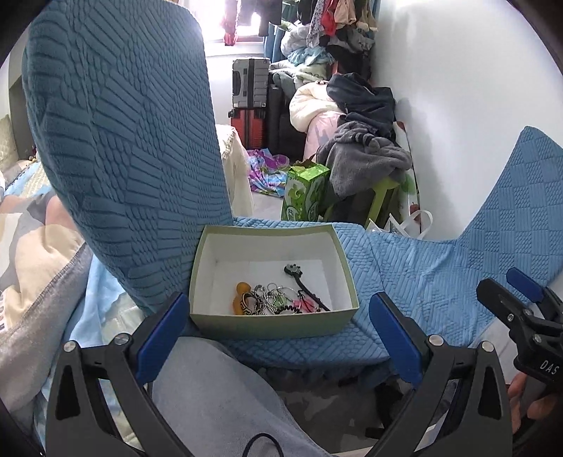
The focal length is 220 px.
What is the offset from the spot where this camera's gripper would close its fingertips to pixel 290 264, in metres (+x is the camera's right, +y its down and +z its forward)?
(0.026, 0.035, 0.329)

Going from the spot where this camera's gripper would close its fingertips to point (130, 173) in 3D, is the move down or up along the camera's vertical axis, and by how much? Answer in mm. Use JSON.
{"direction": "up", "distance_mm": 91}

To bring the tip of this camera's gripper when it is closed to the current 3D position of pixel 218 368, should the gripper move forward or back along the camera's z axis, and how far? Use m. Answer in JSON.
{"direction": "forward", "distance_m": 0.085}

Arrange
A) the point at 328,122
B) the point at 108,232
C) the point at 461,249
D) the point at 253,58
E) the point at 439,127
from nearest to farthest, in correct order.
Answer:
the point at 108,232, the point at 461,249, the point at 439,127, the point at 328,122, the point at 253,58

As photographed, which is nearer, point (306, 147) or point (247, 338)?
point (247, 338)

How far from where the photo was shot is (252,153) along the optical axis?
149.6 centimetres

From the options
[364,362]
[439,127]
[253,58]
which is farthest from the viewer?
[253,58]

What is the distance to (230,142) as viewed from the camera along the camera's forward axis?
27.08 inches

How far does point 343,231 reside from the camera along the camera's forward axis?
54.8 centimetres

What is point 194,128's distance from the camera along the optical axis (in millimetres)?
306

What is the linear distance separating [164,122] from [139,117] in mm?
53

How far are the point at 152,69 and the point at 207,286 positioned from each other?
36.0 cm

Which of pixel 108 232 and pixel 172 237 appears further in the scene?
pixel 172 237

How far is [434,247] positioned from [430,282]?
0.526ft

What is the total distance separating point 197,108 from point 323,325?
16.03 inches

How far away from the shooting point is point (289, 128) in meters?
1.389

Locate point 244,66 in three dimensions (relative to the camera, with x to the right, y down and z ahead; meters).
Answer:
(-0.236, -1.141, 1.162)

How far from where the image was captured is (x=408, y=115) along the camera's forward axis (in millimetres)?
879

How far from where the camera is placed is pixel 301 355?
32.1 cm

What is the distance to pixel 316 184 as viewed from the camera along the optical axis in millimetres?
916

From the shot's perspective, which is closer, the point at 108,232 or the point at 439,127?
the point at 108,232

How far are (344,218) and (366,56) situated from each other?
4.058 feet

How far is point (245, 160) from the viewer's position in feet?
2.703

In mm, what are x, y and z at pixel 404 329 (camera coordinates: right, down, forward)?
(53, 41, 73)

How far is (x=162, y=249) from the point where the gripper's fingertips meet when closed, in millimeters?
172

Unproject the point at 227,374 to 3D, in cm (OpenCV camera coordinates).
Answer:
(-6.2, 17.1, 21.3)

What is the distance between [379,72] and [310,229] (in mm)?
1424
